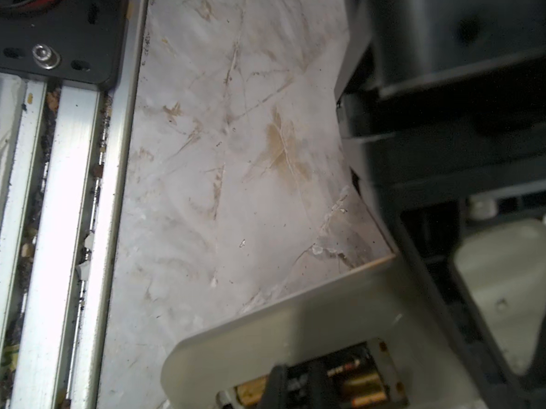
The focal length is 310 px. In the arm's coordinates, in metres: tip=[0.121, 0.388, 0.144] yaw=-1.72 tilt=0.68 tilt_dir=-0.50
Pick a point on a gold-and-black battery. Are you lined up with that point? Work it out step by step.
Gold-and-black battery: pixel (364, 392)
Spot straight below the gripper: (244, 311)
Gap right in the image ≈ 0.021 m
Gap up in the image ≈ -0.003 m
Image right, in the arm's axes = (cos(yaw), sin(yaw)) = (cos(-1.72), sin(-1.72)) = (-0.149, -0.989)
Image up, in the arm's axes = (-sin(yaw), cos(yaw)) = (0.989, -0.149)
Move = gap right × image right + gap up × image up = 0.021 × (-0.149, -0.989) + (-0.003) × (0.989, -0.149) = (-0.006, -0.020) m
Target = tip + move = (0.121, 0.388) + (-0.006, -0.020) = (0.115, 0.368) m
Distance to move = √((-0.006)² + (-0.020)²) = 0.021 m
Lined up (within 0.02 m)? 0.021 ≥ 0.02, so no
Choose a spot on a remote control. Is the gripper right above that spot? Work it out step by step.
Remote control: pixel (295, 327)
Spot straight below the gripper: (244, 311)
Gap right in the image ≈ 0.000 m
Gap up in the image ≈ 0.015 m (measured in the arm's xy plane; from this camera angle, the point appears below the landing spot)
Image right, in the arm's axes = (cos(yaw), sin(yaw)) = (cos(-1.72), sin(-1.72)) = (-0.149, -0.989)
Image up, in the arm's axes = (-sin(yaw), cos(yaw)) = (0.989, -0.149)
Move = gap right × image right + gap up × image up = 0.000 × (-0.149, -0.989) + 0.015 × (0.989, -0.149) = (0.015, -0.002) m
Target = tip + move = (0.121, 0.388) + (0.015, -0.002) = (0.136, 0.386) m
Distance to move = √(0.015² + (-0.002)²) = 0.015 m
Lined up (within 0.02 m)? 0.015 < 0.02, so yes
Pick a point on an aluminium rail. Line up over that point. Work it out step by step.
Aluminium rail: pixel (73, 216)
Spot straight below the gripper: (244, 311)
Gap right in the image ≈ -0.108 m
Gap up in the image ≈ 0.059 m
Image right, in the arm's axes = (cos(yaw), sin(yaw)) = (cos(-1.72), sin(-1.72)) = (-0.149, -0.989)
Image up, in the arm's axes = (-sin(yaw), cos(yaw)) = (0.989, -0.149)
Move = gap right × image right + gap up × image up = -0.108 × (-0.149, -0.989) + 0.059 × (0.989, -0.149) = (0.074, 0.098) m
Target = tip + move = (0.121, 0.388) + (0.074, 0.098) = (0.195, 0.486) m
Distance to move = √(0.074² + 0.098²) = 0.123 m
Lined up before the move (within 0.02 m)? 0.123 ≥ 0.02, so no
